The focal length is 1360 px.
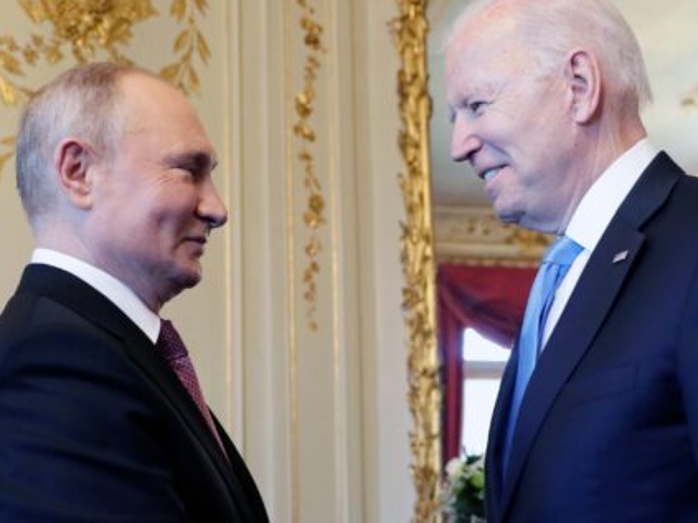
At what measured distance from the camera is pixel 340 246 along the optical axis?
4146 millimetres

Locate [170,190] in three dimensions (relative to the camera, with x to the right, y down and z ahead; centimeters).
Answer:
(-23, -9, 179)

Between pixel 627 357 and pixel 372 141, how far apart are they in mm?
2811

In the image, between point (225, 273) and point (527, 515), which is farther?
point (225, 273)

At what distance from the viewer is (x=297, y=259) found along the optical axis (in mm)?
4063

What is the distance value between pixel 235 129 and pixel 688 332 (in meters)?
2.67

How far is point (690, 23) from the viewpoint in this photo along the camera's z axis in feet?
12.8

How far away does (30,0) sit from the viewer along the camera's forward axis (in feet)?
12.4

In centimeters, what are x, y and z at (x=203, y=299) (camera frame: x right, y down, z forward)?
(-41, 11, 390)

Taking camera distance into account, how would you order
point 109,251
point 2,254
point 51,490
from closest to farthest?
point 51,490 → point 109,251 → point 2,254

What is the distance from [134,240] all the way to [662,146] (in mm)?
2415

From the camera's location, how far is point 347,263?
4152mm

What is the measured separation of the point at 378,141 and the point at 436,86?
0.25 metres

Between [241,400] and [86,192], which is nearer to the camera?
[86,192]

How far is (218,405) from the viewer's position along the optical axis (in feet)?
12.7

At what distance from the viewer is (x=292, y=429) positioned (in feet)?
13.0

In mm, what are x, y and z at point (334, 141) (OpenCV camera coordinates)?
(-45, -371, 4205)

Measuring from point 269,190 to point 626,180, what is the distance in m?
2.42

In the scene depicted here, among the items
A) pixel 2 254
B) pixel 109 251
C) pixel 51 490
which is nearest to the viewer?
pixel 51 490

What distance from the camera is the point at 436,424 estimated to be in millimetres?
4015

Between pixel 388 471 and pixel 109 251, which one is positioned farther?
pixel 388 471

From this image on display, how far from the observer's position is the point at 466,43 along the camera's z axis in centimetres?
180

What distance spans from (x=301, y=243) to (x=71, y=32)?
894 millimetres
